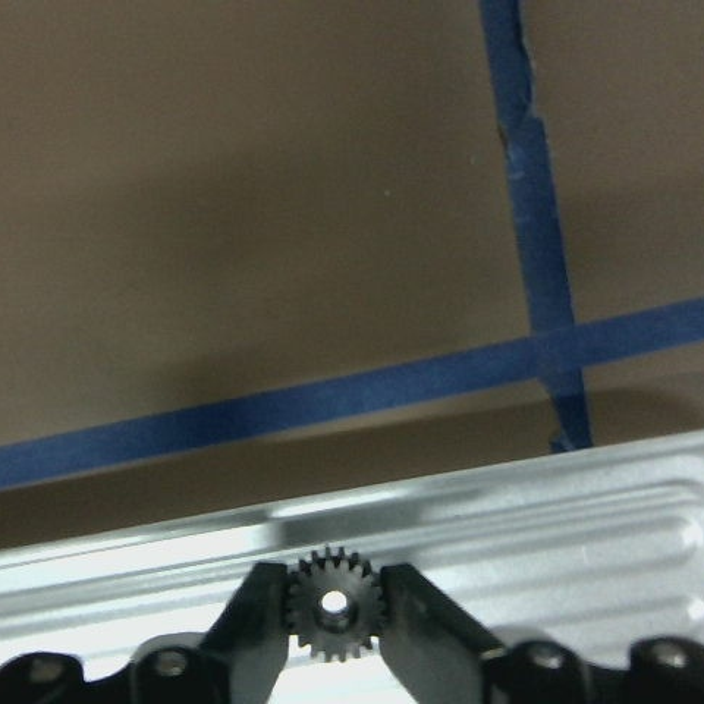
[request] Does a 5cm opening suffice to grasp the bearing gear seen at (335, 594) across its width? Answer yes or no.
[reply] yes
